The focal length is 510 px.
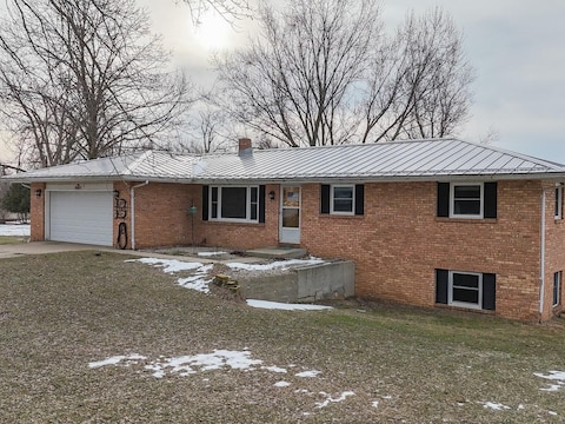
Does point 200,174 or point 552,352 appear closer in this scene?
point 552,352

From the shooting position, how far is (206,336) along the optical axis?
24.9ft

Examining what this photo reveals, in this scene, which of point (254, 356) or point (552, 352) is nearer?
point (254, 356)

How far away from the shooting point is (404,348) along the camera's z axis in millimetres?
7596

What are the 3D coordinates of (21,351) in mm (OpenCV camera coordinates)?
(-3271, 1751, 6468)

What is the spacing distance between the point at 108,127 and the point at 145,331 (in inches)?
564

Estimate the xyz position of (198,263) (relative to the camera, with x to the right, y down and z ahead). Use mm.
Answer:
(-2163, 1317, 13165)

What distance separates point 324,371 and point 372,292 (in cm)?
852

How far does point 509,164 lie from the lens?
470 inches

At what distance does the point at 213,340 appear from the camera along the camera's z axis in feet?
24.0

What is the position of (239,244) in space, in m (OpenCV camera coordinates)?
(-1.45, 1.10, 17.32)

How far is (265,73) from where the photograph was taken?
107ft

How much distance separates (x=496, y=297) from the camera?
480 inches

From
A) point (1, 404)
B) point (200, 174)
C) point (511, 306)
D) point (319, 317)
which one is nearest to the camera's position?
point (1, 404)

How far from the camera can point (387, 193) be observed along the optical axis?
45.8ft

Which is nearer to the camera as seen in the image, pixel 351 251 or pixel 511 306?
pixel 511 306

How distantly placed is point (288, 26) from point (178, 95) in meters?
8.71

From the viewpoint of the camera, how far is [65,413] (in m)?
4.45

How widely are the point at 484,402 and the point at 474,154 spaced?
30.9ft

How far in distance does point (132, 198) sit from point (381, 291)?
27.1ft

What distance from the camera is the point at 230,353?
260 inches

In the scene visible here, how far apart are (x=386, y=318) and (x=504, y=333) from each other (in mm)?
2387

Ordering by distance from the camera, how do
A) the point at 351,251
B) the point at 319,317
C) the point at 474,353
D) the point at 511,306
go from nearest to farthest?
1. the point at 474,353
2. the point at 319,317
3. the point at 511,306
4. the point at 351,251
